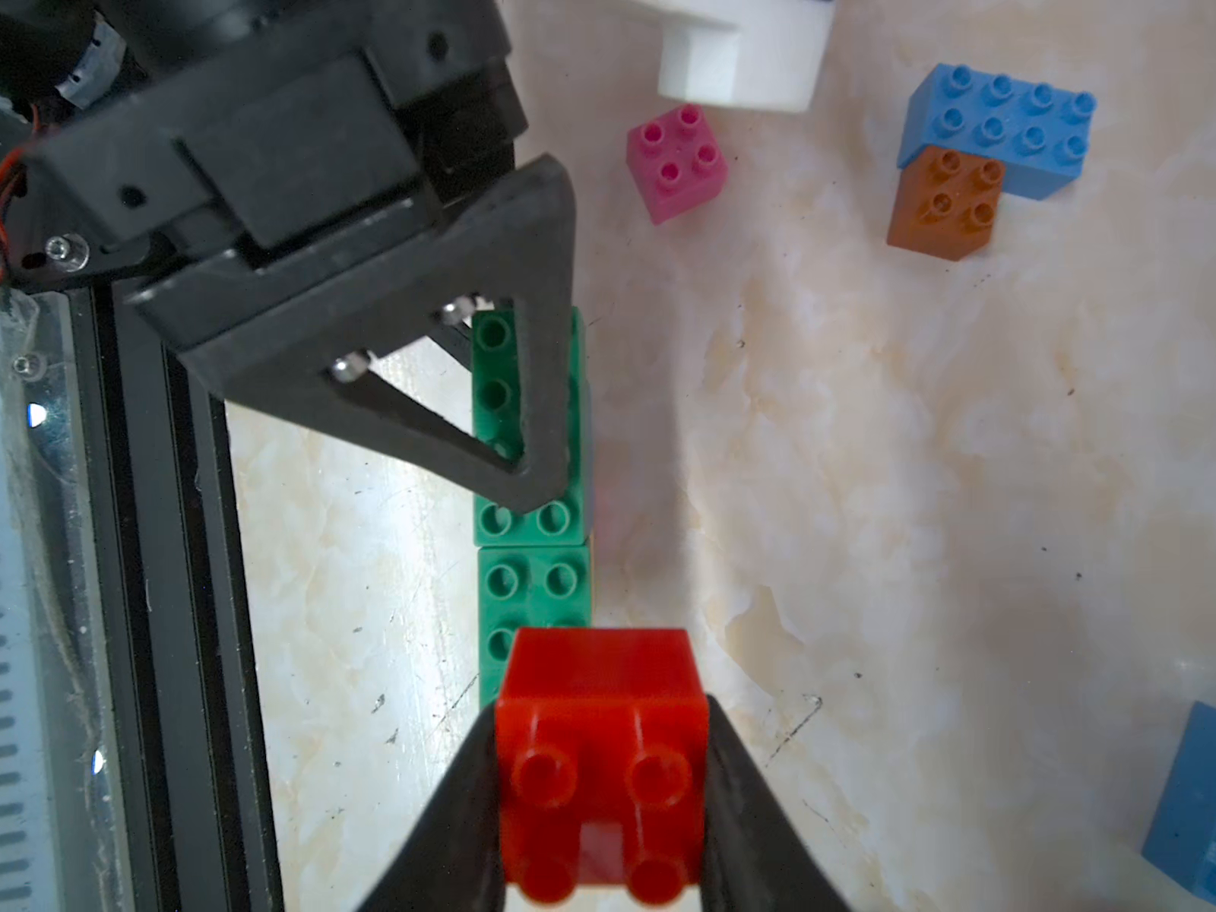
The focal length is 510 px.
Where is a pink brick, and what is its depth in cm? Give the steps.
Position in the image: (673, 156)
Edge pixels: (635, 181), (715, 143)
Span in the image = sqrt((715 - 635)**2 + (181 - 143)**2) = 89 px
True span ~ 3.4 cm
Distance from the camera = focal length * true span / span in the image = 510 * 3.4 / 89 = 19.5 cm
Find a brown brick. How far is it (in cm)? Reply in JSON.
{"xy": [947, 197], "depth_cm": 20.0}
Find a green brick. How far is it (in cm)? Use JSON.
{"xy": [556, 524], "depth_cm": 14.3}
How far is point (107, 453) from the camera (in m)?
0.225
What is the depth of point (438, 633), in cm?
21.9
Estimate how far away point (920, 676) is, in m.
0.214
